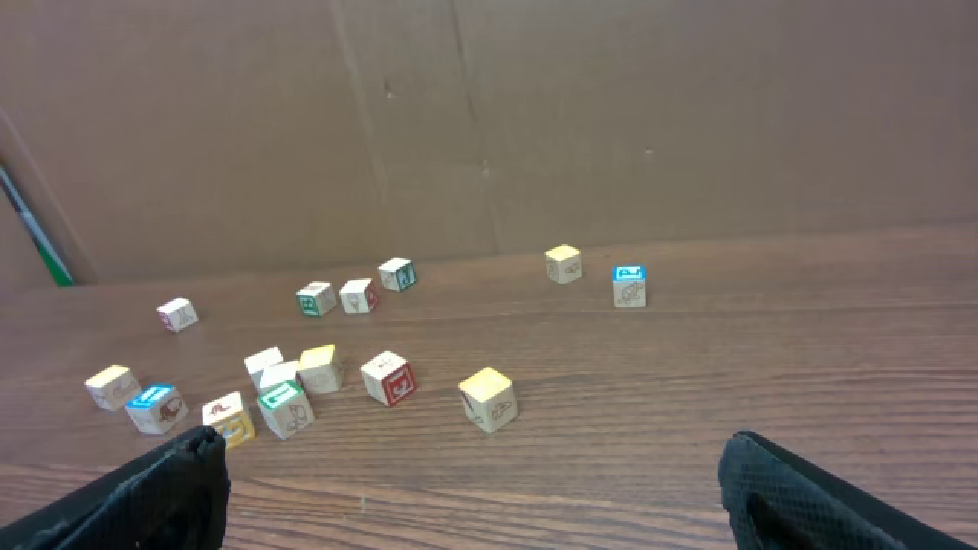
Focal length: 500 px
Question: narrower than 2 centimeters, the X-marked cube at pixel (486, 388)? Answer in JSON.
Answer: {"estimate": false}

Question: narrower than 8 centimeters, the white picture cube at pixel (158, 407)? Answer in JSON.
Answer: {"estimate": true}

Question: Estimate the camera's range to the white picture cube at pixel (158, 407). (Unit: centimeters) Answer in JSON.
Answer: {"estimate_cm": 42.3}

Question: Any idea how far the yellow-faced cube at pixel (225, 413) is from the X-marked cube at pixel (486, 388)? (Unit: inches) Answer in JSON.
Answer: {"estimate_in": 8.3}

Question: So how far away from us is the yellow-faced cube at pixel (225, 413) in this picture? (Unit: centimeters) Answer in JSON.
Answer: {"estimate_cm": 39.1}

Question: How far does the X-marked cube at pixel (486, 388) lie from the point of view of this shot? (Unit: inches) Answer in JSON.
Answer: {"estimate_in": 14.0}

